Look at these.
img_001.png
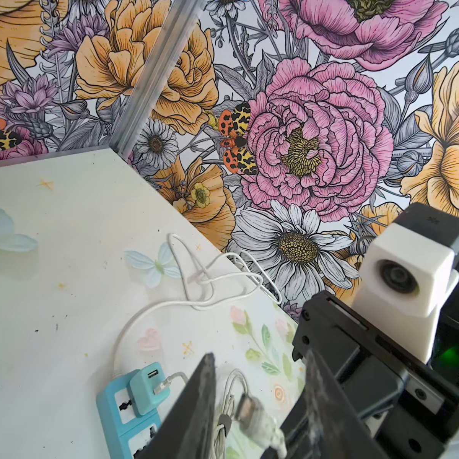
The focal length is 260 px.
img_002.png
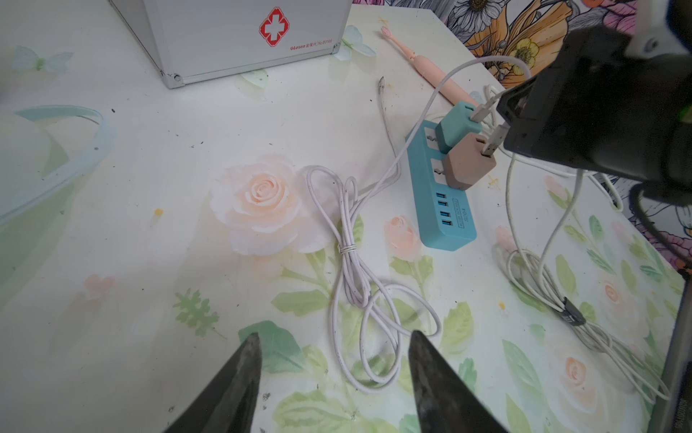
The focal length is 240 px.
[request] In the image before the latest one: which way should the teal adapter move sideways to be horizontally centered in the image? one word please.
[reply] Right.
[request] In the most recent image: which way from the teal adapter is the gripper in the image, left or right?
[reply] Left.
